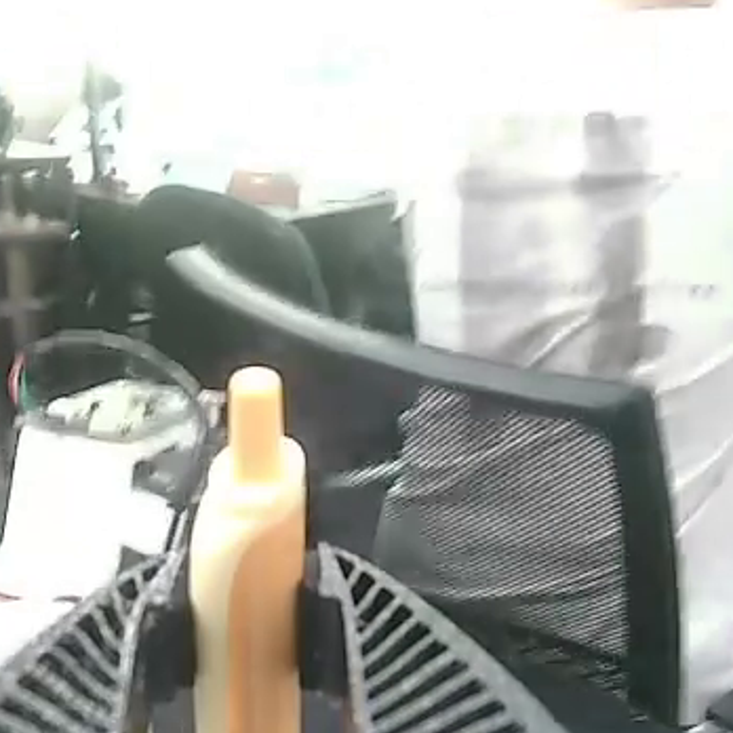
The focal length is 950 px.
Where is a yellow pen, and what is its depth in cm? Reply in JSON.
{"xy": [251, 525], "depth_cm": 11.9}
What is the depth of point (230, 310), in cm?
68.9
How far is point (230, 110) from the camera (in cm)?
245.6
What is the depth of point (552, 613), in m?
0.661
